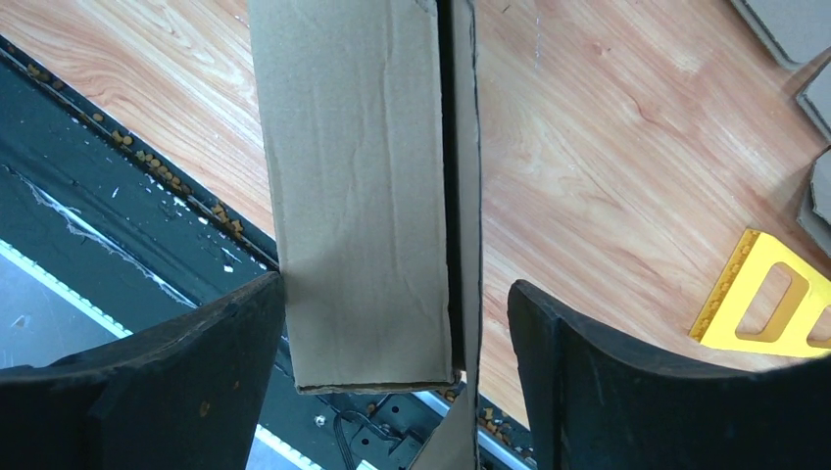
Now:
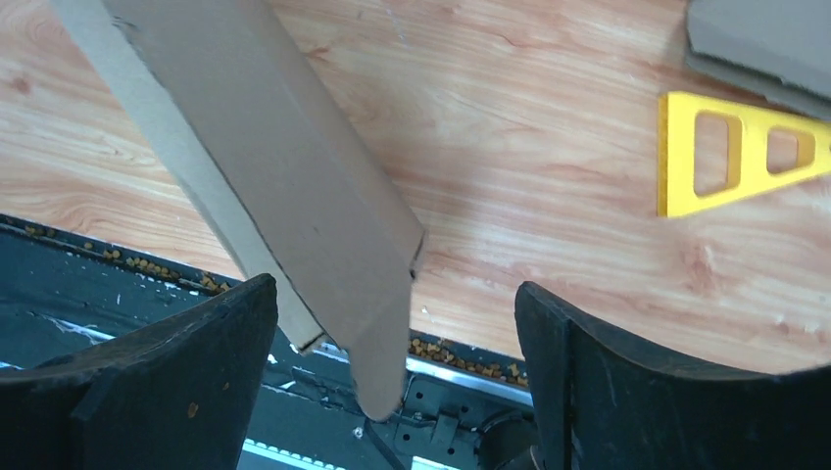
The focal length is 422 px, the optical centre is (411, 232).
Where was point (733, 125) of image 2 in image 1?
[797, 286]
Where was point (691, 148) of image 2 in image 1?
[753, 291]
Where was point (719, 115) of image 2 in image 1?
[792, 272]
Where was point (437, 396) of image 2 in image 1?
[411, 415]
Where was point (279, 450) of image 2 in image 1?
hidden
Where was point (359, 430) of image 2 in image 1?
[321, 418]
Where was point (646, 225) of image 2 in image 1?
[674, 339]
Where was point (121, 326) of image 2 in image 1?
[107, 221]
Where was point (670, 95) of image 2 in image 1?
[762, 235]
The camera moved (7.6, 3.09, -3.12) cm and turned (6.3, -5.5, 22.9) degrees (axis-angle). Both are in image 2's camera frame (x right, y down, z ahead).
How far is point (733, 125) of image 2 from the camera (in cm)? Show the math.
Same point in image 1: (797, 286)
Lens distortion: small
Without the rotation = (797, 286) rotated by (-6.3, 5.5, -22.9) degrees = (877, 160)
Disparity in x = 877 - 733 = 144 px
Pixels from centre = 877 - 411 = 466 px
Depth = (focal length * move right - pixels from centre * move ahead) / disparity = (422 * 7.6 - 466 * (-3.12)) / 144 = (3207.2 - (-1453.92)) / 144 = 4661.12 / 144 = 32.4 cm
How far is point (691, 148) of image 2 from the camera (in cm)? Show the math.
Same point in image 1: (753, 291)
Lens distortion: small
Without the rotation = (753, 291) rotated by (-6.3, 5.5, -22.9) degrees = (832, 185)
Disparity in x = 832 - 691 = 141 px
Pixels from centre = 832 - 411 = 421 px
Depth = (focal length * move right - pixels from centre * move ahead) / disparity = (422 * 7.6 - 421 * (-3.12)) / 141 = (3207.2 - (-1313.52)) / 141 = 4520.72 / 141 = 32.1 cm
